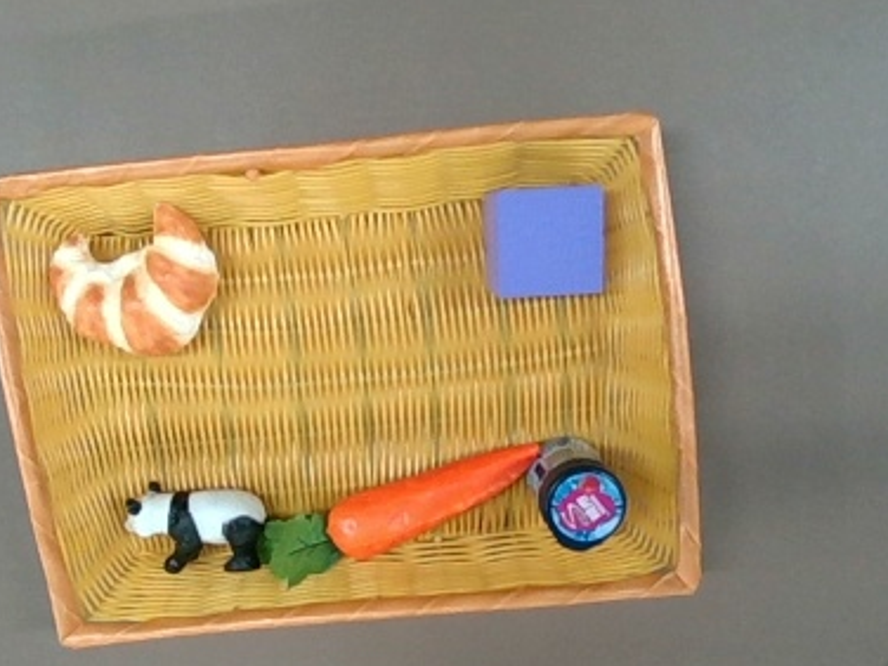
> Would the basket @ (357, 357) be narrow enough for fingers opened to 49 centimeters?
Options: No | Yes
Yes
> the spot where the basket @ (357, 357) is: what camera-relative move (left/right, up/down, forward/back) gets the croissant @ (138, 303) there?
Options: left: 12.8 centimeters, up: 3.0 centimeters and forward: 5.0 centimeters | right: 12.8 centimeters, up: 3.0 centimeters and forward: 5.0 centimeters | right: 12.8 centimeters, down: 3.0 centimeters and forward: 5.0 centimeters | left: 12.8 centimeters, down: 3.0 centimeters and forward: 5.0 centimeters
right: 12.8 centimeters, down: 3.0 centimeters and forward: 5.0 centimeters
